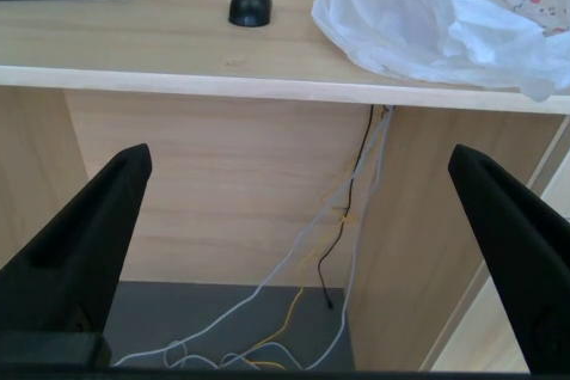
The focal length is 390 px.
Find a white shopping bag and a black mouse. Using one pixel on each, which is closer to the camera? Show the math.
White shopping bag: pixel (485, 31), depth ≈ 28.8 cm
Black mouse: pixel (252, 1), depth ≈ 47.5 cm
Comparison: 28.8 < 47.5
Closer to the camera: white shopping bag
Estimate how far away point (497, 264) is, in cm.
10.5
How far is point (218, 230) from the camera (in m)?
1.16
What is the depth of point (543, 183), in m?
0.44
